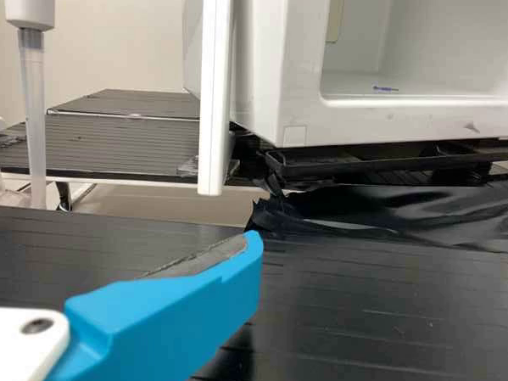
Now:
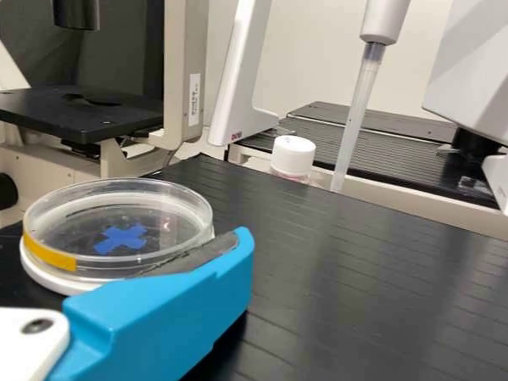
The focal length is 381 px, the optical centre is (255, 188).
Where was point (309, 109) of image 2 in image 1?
[83, 101]
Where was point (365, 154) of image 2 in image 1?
[110, 147]
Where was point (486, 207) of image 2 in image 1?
hidden
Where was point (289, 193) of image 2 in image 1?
out of view
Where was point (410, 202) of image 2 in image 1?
[137, 195]
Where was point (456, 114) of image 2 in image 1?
[198, 92]
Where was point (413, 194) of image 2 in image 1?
[138, 187]
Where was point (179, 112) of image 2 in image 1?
out of view
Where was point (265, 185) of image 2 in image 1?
out of view
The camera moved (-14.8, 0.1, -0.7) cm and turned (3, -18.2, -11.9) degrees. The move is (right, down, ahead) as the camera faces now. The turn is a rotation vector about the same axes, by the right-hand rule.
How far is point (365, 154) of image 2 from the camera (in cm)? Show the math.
In image 1: (110, 147)
Lens distortion: small
Without the rotation = (110, 147) rotated by (-3, 18.2, 11.9) degrees = (246, 154)
Disparity in x = 246 - 365 = -119 px
Pixels from centre = 246 - 255 = -9 px
Depth = (focal length × move right - pixels from centre × move ahead) / disparity = (381 × (-14.8) - (-9) × (-0.7)) / (-119) = (-5638.8 - 6.3) / (-119) = -5645.1 / (-119) = 47.4 cm
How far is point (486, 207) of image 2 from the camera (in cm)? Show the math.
In image 1: hidden, so can't triangulate
Depth ≈ 35.8 cm
